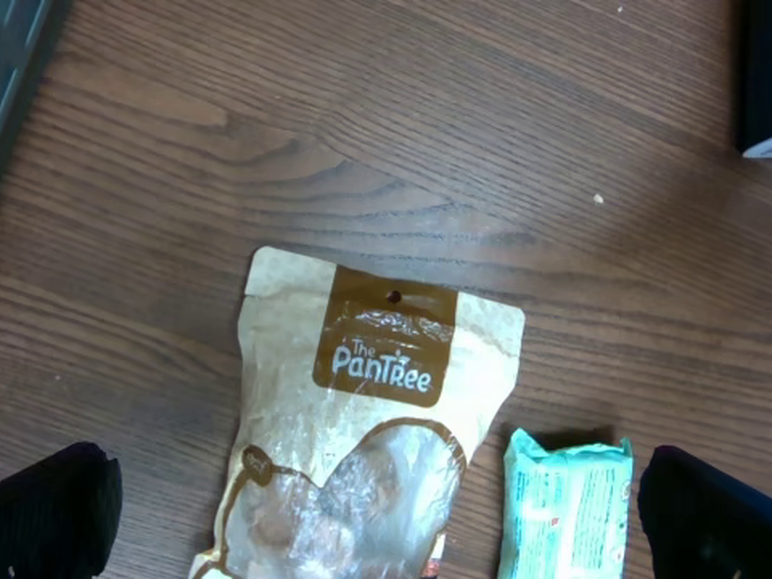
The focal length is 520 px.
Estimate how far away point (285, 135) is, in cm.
28.5
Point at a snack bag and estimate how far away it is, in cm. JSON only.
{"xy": [381, 356], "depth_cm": 27.0}
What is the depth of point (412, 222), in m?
0.30
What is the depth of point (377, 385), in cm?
26.8
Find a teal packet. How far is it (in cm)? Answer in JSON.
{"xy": [566, 484], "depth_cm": 28.8}
